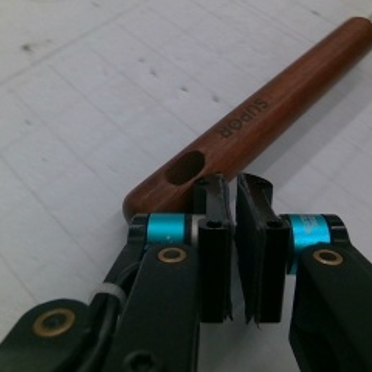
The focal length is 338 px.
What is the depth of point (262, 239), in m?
0.070
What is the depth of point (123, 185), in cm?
12.1
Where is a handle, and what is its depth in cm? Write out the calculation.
Pixel: (270, 104)
Endpoints: (251, 94), (281, 132)
Size in pixels = √((281 - 251)² + (132 - 94)²) = 48 px
Physical size ≈ 1.5 cm
Depth = focal length · physical size / size in pixels = 338 · 1.5 / 48 = 10.6 cm
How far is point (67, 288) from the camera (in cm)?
10.3
